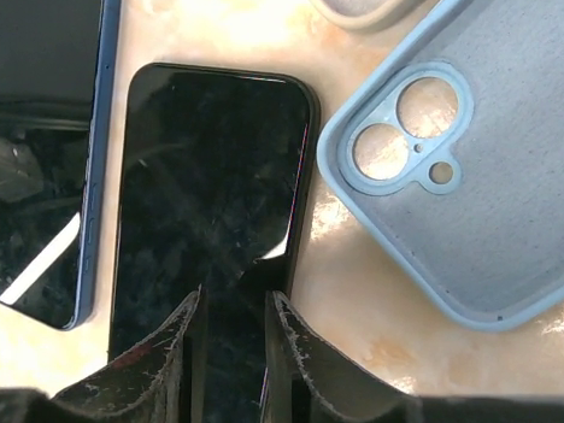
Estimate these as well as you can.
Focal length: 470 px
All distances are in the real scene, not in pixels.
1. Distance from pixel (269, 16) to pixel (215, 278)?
about 88 mm
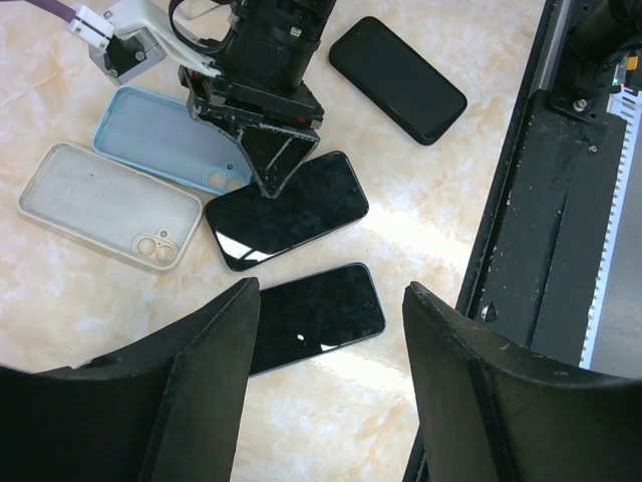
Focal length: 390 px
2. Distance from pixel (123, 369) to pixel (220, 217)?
about 308 mm
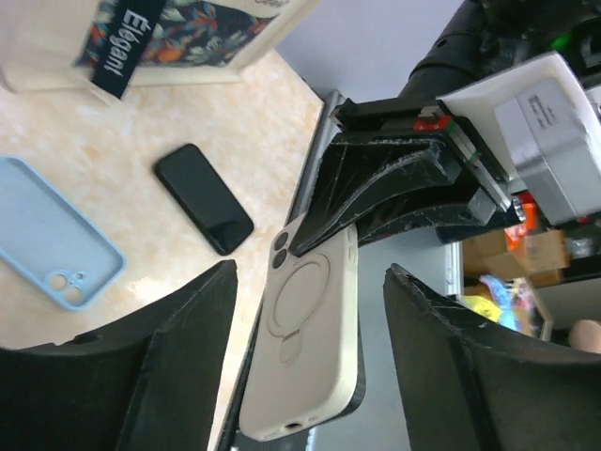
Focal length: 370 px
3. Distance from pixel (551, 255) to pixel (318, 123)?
about 3864 mm
